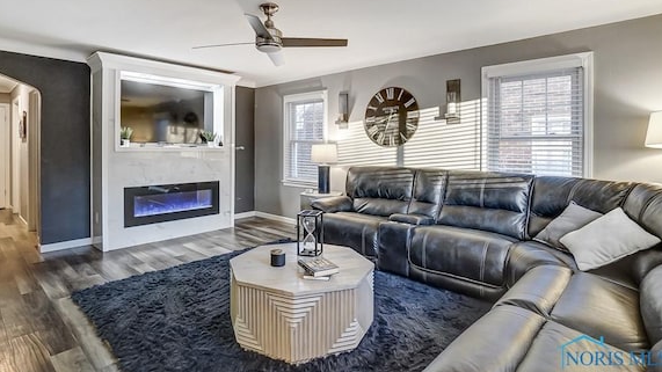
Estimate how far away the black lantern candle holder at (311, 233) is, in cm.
264.5
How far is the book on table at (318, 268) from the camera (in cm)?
225.0
